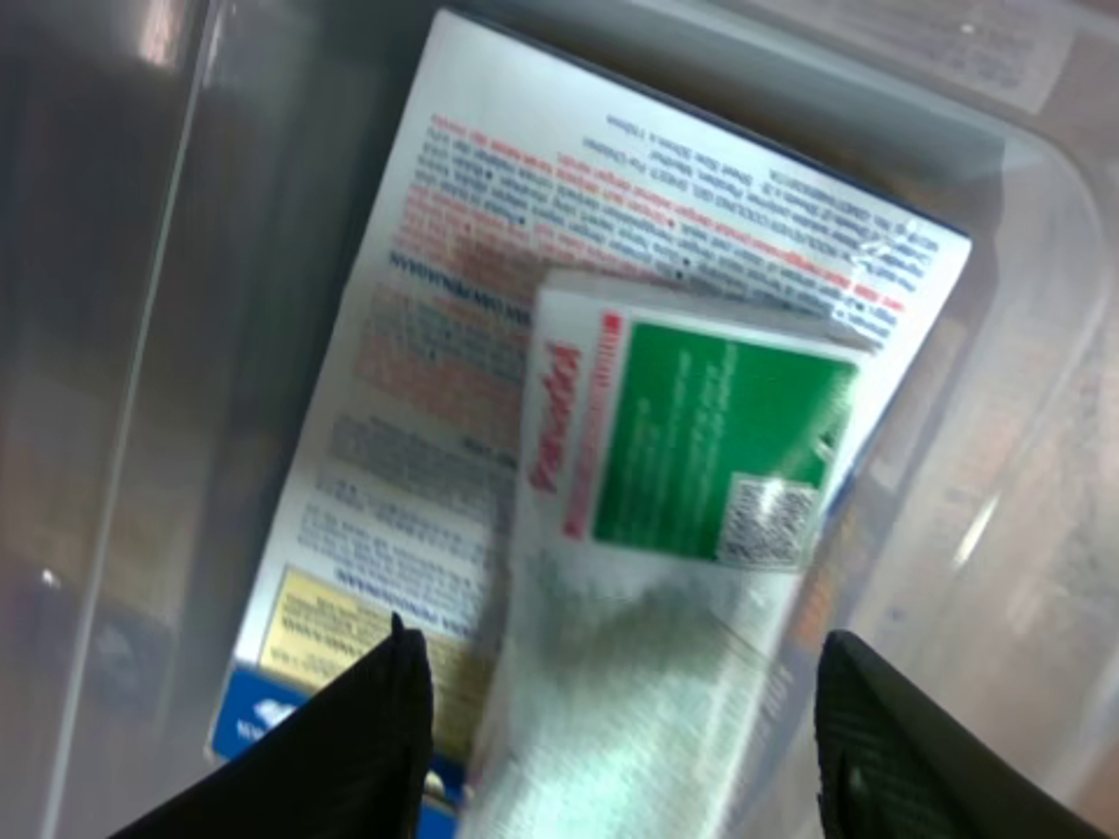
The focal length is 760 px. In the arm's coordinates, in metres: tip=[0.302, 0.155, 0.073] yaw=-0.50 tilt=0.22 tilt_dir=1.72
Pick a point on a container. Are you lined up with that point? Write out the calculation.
Container: at (136, 143)
Going straight down, the gripper lands at: (676, 473)
Offset right in the image ≈ -0.128 m
Offset up in the image ≈ 0.075 m
Image right, in the arm's axes = (cos(yaw), sin(yaw)) = (cos(-0.50), sin(-0.50)) = (0.878, -0.479)
Image up, in the arm's axes = (-sin(yaw), cos(yaw)) = (0.479, 0.878)
Move = offset right × image right + offset up × image up = -0.128 × (0.878, -0.479) + 0.075 × (0.479, 0.878) = (-0.076, 0.127) m
Goal = tip + move = (0.302, 0.155) + (-0.076, 0.127) = (0.226, 0.282) m
Length of the move = √((-0.076)² + 0.127²) = 0.148 m
Lined up (within 0.02 m)? 0.148 ≥ 0.02, so no
